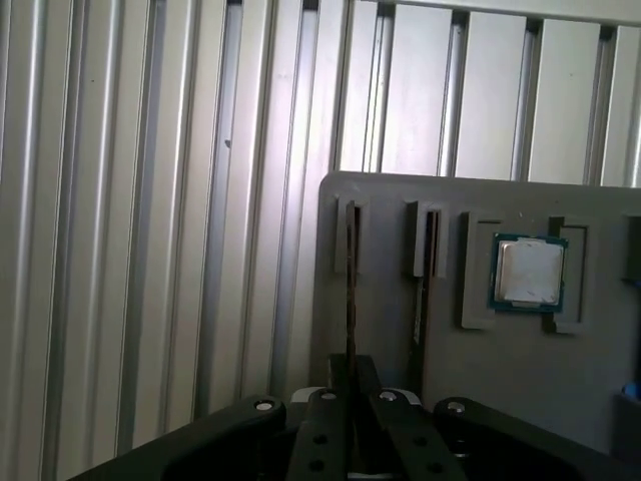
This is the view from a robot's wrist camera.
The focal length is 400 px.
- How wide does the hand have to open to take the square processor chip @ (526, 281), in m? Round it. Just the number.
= 0.04
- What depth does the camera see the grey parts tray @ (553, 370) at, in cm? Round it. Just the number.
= 20
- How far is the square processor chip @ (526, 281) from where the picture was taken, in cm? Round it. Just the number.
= 19
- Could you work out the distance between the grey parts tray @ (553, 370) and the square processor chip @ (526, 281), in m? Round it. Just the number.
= 0.05
